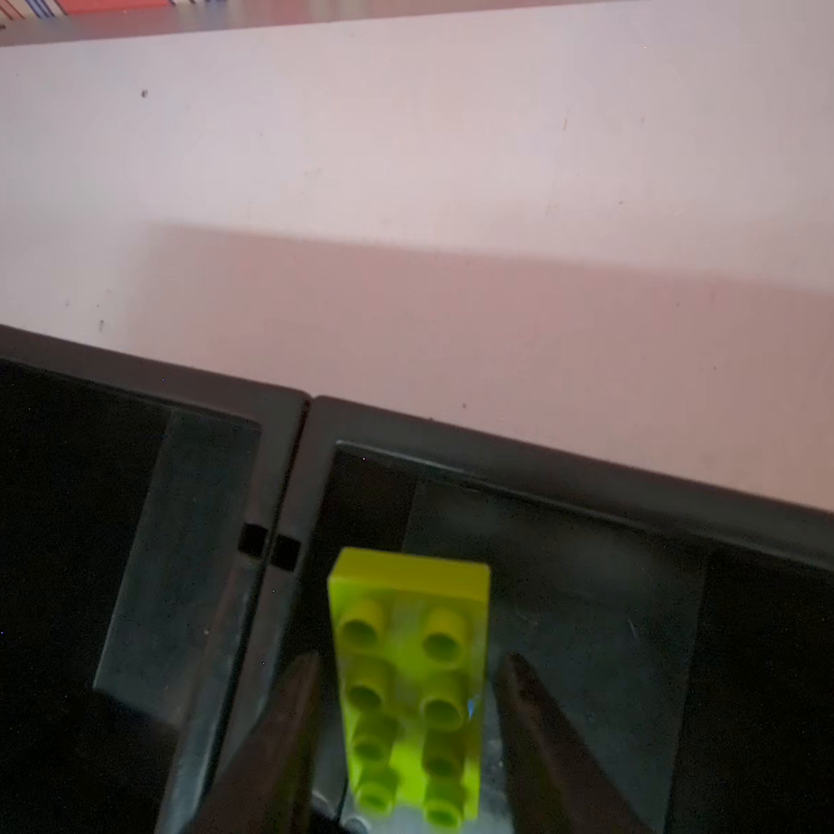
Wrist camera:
Operator: Euclidean distance, fingertips → the lime green lego at pixel (408, 603)? Roughly is fine.
Robot: 17 mm
